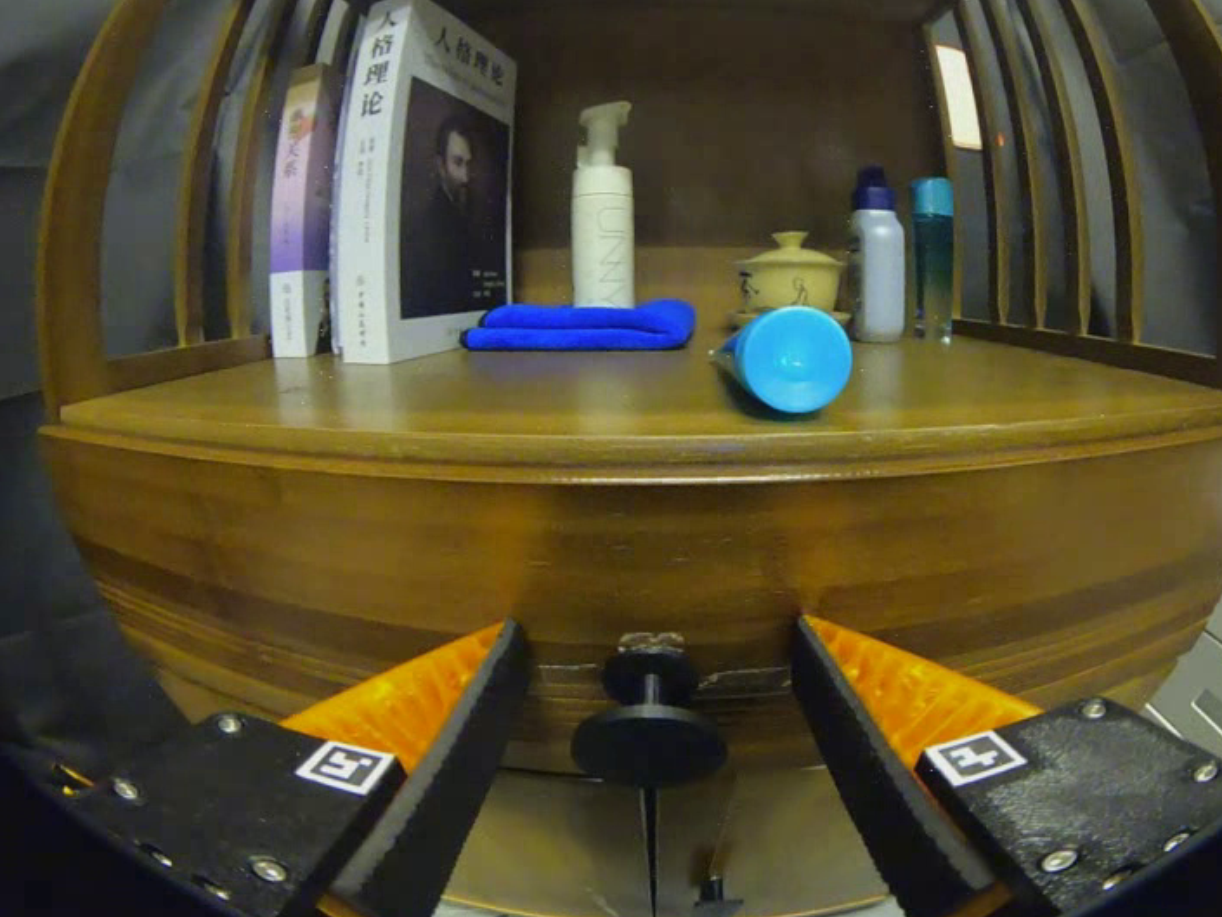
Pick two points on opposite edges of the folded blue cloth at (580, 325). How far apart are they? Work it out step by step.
Actual size ≈ 14.1 cm
Opposite edges: (479, 325), (694, 325)
Apparent size = 694 - 479 = 215 px
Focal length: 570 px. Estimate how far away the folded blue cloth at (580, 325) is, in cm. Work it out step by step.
Depth = focal length · actual size / apparent size = 570 · 14.1 / 215 = 37.4 cm
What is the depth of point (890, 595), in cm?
14.0
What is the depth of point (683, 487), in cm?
13.5
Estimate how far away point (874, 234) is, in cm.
36.3
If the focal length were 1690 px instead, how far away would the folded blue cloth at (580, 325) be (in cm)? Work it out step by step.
Depth = focal length · actual size / apparent size = 1690 · 14.1 / 215 = 110.8 cm
